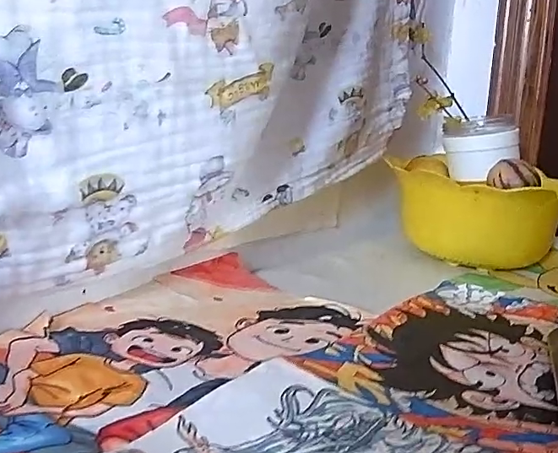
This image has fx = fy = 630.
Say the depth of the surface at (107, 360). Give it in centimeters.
38.2

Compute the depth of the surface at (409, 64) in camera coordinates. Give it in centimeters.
68.1

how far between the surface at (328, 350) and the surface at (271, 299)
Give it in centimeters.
11.6

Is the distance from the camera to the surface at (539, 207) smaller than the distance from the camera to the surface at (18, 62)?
no

